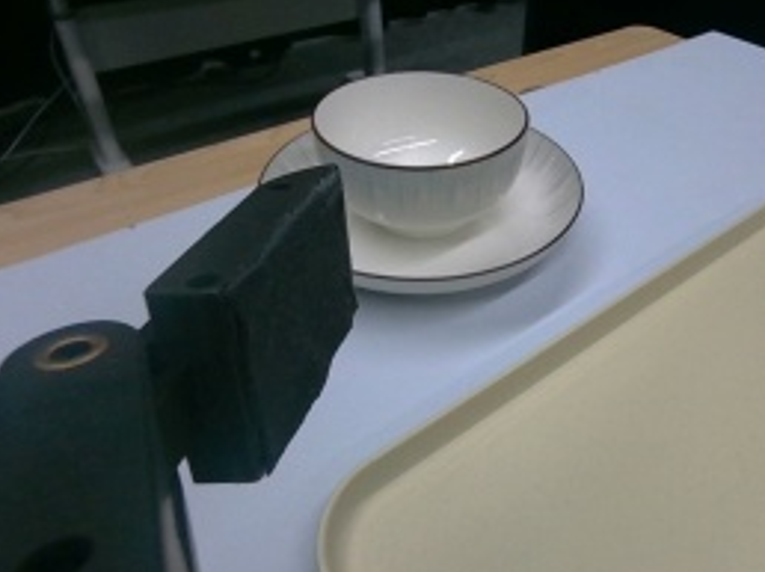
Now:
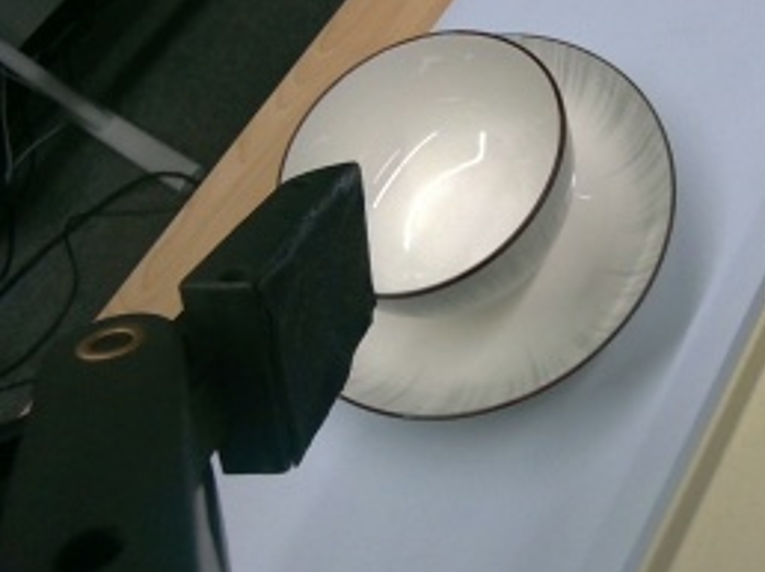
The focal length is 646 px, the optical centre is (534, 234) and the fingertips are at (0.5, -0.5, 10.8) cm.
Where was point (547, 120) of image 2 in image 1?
[511, 124]
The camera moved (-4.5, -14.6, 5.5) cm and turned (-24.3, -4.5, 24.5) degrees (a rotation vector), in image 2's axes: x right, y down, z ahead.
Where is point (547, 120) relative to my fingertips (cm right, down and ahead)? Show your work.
Same point in image 1: (511, 124)
Lens distortion: small
Corrected for the turn = (511, 124) rotated by (24.3, 4.5, -24.5) degrees = (445, -177)
Parallax in y = -177 - 120 = -297 px
Pixels from centre = -177 - 234 = -411 px
Depth = (focal length * move down - pixels from centre * move ahead) / parallax = (646 * (-14.6) - (-411) * 5.5) / (-297) = (-9431.6 - (-2260.5)) / (-297) = -7171.1 / (-297) = 24.1 cm
Right of the camera = (x - centre x) * depth / focal length = (547 - 534) * 24.1 / 646 = 0.5 cm
Down from the camera = (y - centre y) * depth / focal length = (120 - 234) * 24.1 / 646 = -4.3 cm
Offset = (right, down, depth) - fingertips = (0.5, -4.3, 24.1) - (0.5, -0.5, 10.8) = (0.0, -3.8, 13.3) cm
Between the fingers? no
